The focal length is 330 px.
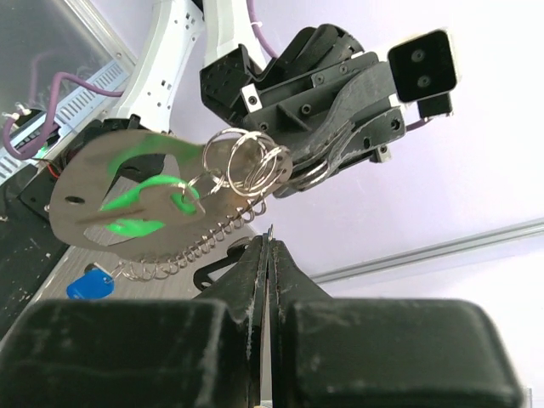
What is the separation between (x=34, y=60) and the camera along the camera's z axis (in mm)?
481

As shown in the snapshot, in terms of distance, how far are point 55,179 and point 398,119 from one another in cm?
44.1

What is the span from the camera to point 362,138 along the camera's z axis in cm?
20.7

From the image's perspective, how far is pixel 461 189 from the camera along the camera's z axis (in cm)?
80.6

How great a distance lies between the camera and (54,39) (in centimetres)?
52.4

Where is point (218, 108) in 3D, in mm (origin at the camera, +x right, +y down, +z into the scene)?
(-55, -94, 329)

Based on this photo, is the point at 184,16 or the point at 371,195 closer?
the point at 184,16

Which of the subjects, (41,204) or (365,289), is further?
(365,289)

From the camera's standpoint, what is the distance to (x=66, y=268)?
0.43m

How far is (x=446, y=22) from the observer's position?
0.57 metres

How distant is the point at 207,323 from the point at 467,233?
1024 mm

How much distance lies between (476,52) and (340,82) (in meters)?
0.54

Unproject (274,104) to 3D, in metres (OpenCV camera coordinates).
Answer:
(0.001, -0.061, 0.205)

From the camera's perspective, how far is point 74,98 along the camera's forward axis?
0.52m

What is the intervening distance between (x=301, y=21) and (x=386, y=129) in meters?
0.47

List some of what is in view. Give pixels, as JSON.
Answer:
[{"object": "green key", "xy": [140, 204]}, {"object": "flat metal tag", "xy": [93, 184]}, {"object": "coiled chain", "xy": [191, 250]}, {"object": "blue key", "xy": [88, 286]}, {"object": "keyring", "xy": [253, 161]}]

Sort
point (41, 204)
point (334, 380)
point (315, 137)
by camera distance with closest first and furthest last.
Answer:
point (334, 380) < point (315, 137) < point (41, 204)

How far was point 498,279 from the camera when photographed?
0.83 meters
